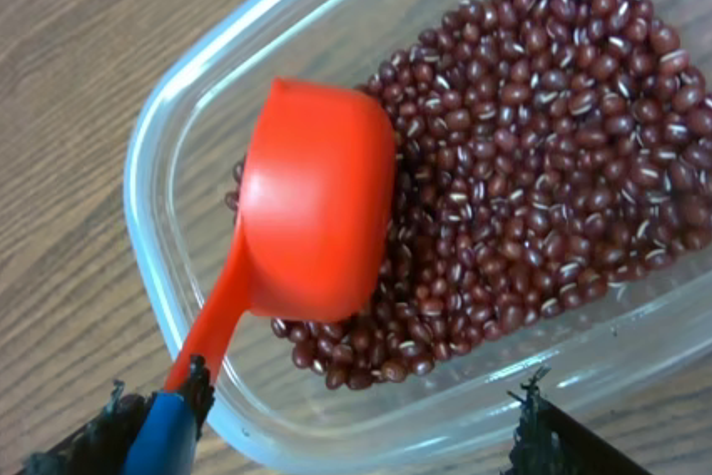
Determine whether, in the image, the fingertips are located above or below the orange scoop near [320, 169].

below

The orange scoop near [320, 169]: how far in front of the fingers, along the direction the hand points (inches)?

2.1

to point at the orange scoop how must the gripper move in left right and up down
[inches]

left 0.3; up 1.1

